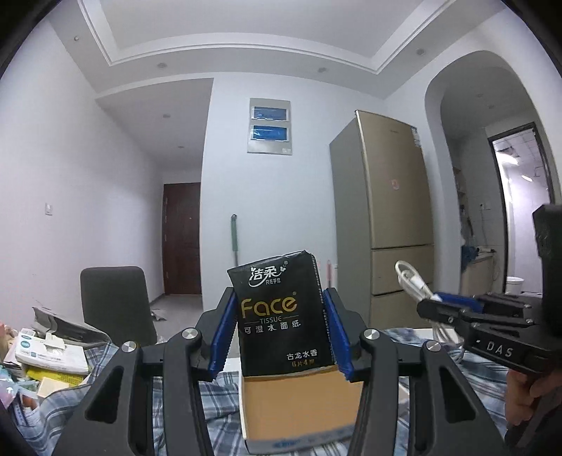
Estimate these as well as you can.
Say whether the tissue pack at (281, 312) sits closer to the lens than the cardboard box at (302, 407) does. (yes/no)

Yes

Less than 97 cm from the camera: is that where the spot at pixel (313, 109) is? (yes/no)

No

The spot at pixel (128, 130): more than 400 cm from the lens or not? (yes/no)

No

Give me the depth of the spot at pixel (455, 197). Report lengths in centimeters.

130.1 cm

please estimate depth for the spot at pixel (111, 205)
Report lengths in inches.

75.6 in

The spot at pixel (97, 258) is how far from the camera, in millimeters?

1639 mm

